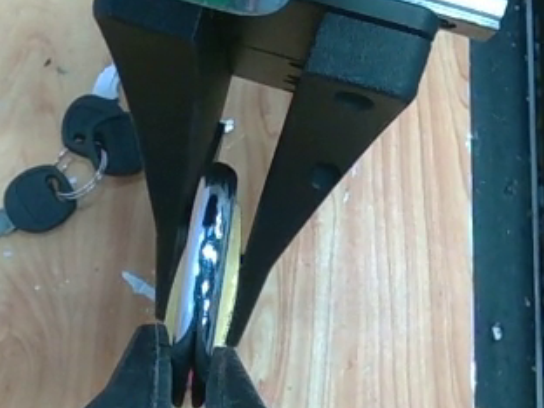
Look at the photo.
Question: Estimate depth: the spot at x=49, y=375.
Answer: 245 mm

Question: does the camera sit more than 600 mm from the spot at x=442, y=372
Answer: No

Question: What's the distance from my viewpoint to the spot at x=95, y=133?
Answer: 268 mm

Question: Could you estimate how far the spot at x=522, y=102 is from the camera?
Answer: 306 mm

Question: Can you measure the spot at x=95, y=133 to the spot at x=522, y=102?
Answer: 165 mm

